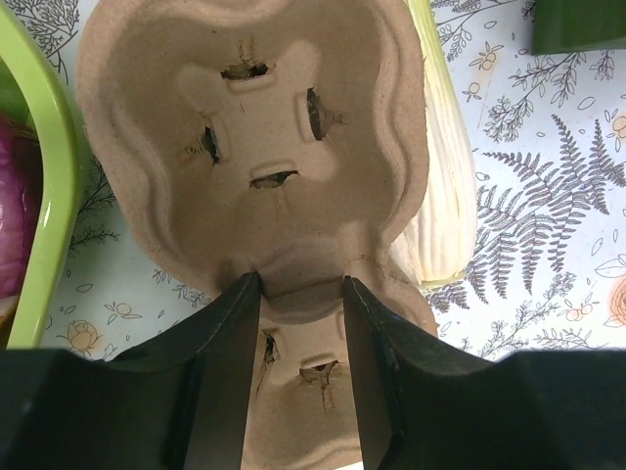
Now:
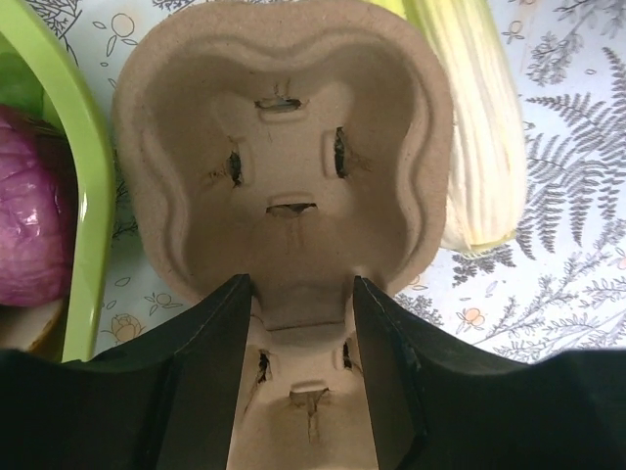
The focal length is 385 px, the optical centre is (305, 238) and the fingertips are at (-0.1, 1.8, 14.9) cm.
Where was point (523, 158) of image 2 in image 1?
[474, 205]
